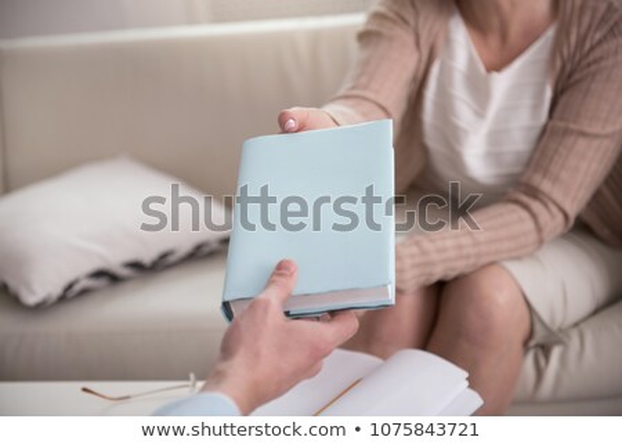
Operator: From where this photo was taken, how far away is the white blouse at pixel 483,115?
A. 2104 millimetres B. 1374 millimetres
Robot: A
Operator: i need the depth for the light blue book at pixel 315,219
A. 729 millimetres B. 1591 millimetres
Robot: B
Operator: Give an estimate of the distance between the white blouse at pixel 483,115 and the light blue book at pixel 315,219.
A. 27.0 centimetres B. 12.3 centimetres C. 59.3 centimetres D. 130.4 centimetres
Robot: C
